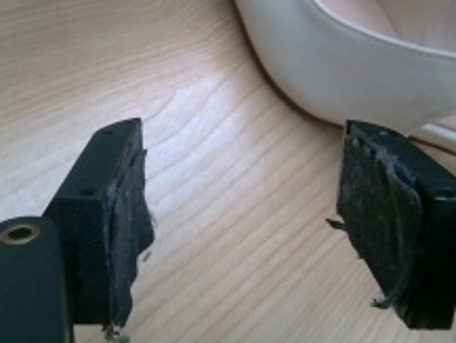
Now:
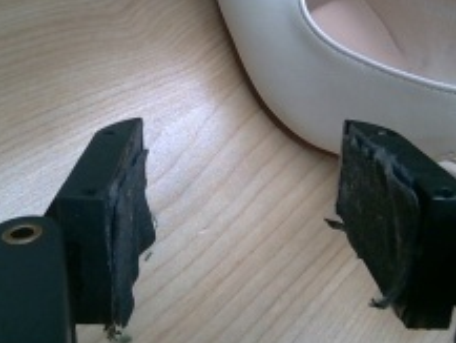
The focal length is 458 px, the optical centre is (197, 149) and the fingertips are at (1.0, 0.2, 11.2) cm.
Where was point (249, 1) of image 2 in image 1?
out of view
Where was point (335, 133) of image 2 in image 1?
[336, 108]
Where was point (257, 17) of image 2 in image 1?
out of view
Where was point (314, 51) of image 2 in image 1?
[316, 24]
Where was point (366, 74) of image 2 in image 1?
[364, 44]
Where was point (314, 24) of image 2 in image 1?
[316, 0]
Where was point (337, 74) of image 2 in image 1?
[337, 45]
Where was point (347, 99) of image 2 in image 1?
[347, 70]
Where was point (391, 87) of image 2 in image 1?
[386, 55]
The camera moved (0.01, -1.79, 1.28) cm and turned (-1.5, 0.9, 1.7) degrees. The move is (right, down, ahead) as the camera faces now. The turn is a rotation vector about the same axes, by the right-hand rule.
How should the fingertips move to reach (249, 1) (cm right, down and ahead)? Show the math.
Same point in image 1: out of view, so can't triangulate
Estimated depth ≈ 16.2 cm
Right of the camera = (x − centre x) × depth / focal length = (249 − 197) × 16.2 / 458 = 1.8 cm
Down from the camera = (y − centre y) × depth / focal length = (1 − 149) × 16.2 / 458 = -5.2 cm
Offset = (right, down, depth) − fingertips = (1.8, -5.2, 16.2) − (1.0, 0.2, 11.2) = (0.8, -5.4, 5.0) cm
Between the fingers? no
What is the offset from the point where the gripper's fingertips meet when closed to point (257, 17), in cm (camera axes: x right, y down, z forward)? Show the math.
Same point in image 1: out of view, so can't triangulate
Estimated depth ≈ 15.9 cm
Right of the camera = (x − centre x) × depth / focal length = (257 − 197) × 15.9 / 458 = 2.1 cm
Down from the camera = (y − centre y) × depth / focal length = (17 − 149) × 15.9 / 458 = -4.6 cm
Offset = (right, down, depth) − fingertips = (2.1, -4.6, 15.9) − (1.0, 0.2, 11.2) = (1.1, -4.8, 4.7) cm
Between the fingers? no
